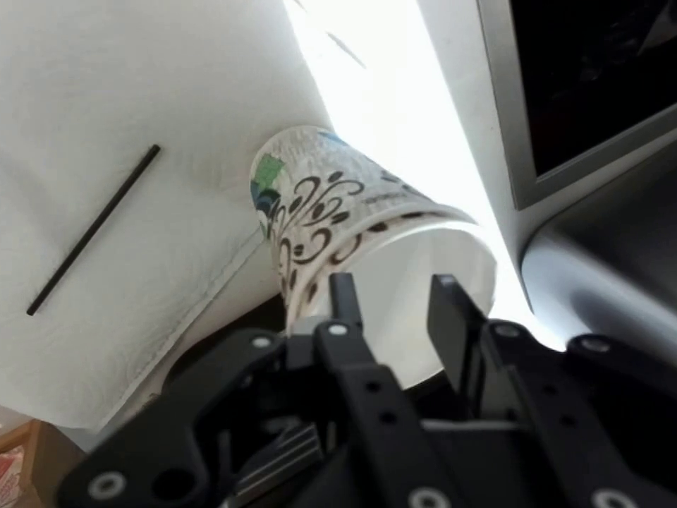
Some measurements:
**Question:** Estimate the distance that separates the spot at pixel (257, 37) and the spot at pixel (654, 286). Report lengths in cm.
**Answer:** About 26.1 centimetres apart.

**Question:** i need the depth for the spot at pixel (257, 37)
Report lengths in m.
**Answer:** Around 0.250 metres.

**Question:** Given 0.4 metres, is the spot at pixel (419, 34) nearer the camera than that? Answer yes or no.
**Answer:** Yes.

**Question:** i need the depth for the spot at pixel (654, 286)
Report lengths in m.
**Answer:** I'd say 0.314 metres.

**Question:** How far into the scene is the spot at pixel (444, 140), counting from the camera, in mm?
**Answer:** Looks like 316 millimetres.

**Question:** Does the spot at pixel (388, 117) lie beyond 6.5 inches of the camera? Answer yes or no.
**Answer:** Yes.

